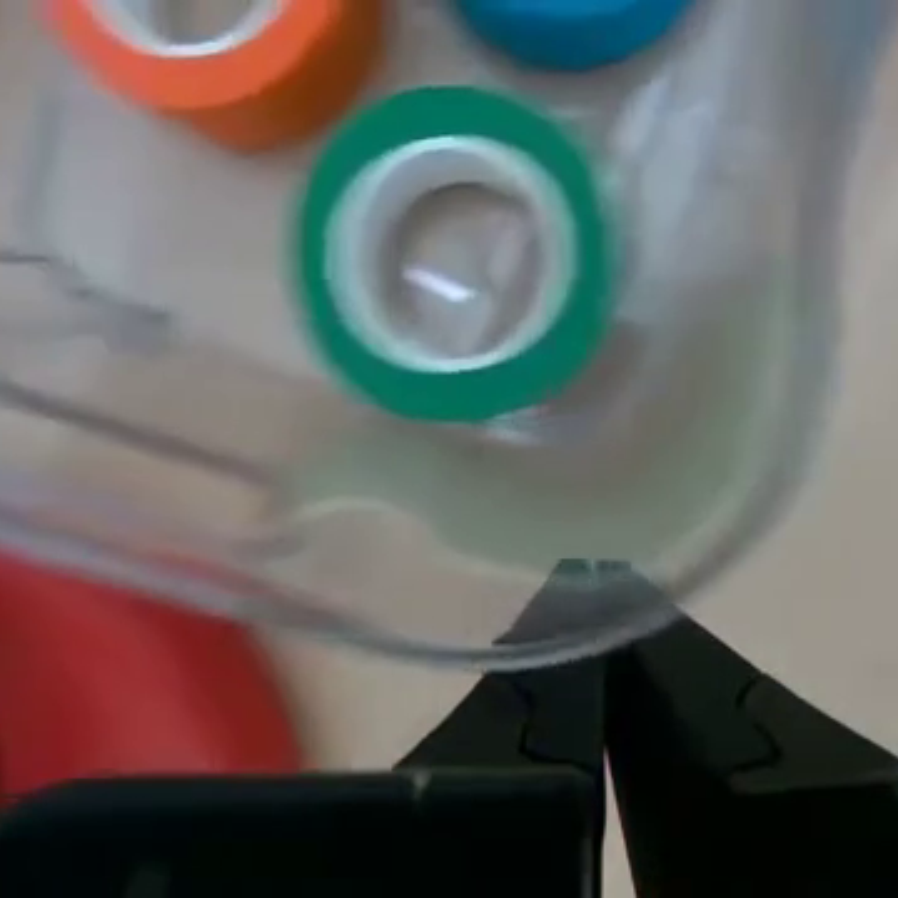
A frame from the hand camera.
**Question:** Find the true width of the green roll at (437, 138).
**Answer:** ~5.9 centimeters.

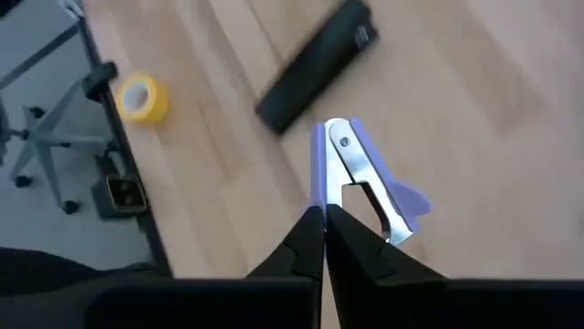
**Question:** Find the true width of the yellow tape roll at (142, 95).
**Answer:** ~6.5 centimeters.

